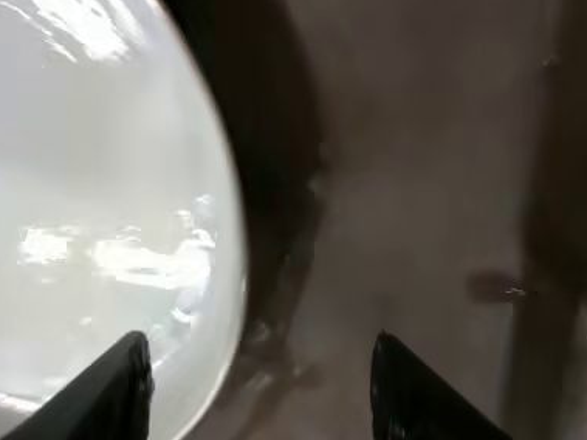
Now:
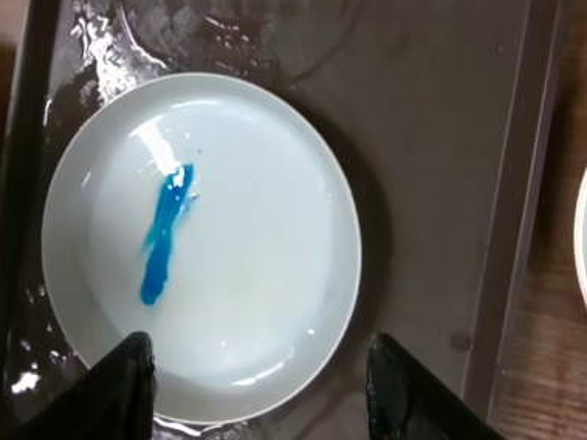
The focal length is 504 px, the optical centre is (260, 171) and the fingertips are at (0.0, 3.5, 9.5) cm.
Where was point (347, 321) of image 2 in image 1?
[243, 289]
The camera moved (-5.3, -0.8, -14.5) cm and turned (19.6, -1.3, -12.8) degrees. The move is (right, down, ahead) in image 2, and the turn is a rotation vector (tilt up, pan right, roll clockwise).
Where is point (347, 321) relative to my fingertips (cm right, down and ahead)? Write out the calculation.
Match in image 1: (243, 289)
Lens distortion: small
Without the rotation = (243, 289) rotated by (-19.6, 1.3, 12.8) degrees = (202, 487)
Parallax in y = 487 - 321 = 166 px
Pixels from centre = 487 - 171 = 316 px
Depth = (focal length * move down - pixels from centre * move ahead) / parallax = (504 * (-0.8) - 316 * (-14.5)) / 166 = (-403.2 - (-4582)) / 166 = 4178.8 / 166 = 25.2 cm
Right of the camera = (x - centre x) * depth / focal length = (347 - 260) * 25.2 / 504 = 4.4 cm
Down from the camera = (y - centre y) * depth / focal length = (321 - 171) * 25.2 / 504 = 7.5 cm
From the fingertips = (right, down, depth) - fingertips = (4.4, 7.5, 25.2) - (0.0, 3.5, 9.5) = (4.4, 4.0, 15.7) cm
Between the fingers? no
